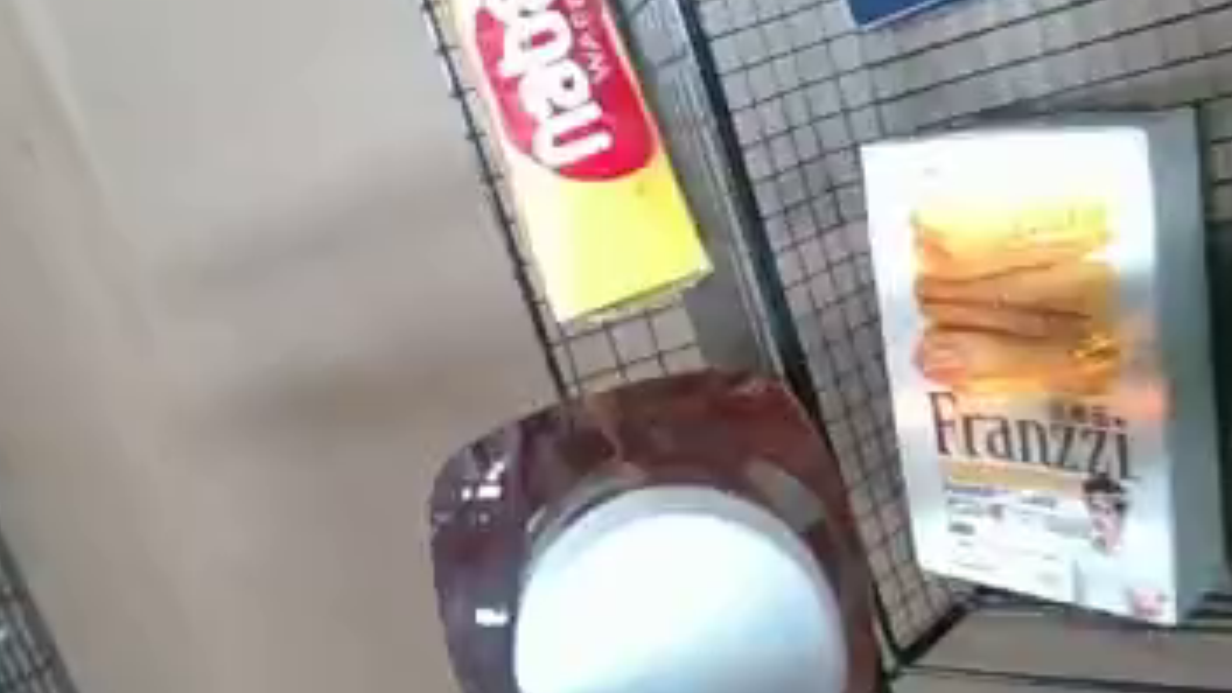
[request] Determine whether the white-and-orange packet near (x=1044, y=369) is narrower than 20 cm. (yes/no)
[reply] yes
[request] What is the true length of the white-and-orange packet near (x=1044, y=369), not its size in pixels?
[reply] 16.1 cm
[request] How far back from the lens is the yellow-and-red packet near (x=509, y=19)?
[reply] 28.4 cm
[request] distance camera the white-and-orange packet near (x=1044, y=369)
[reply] 42.5 cm
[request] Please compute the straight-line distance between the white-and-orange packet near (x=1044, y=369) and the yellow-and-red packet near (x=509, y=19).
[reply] 22.0 cm
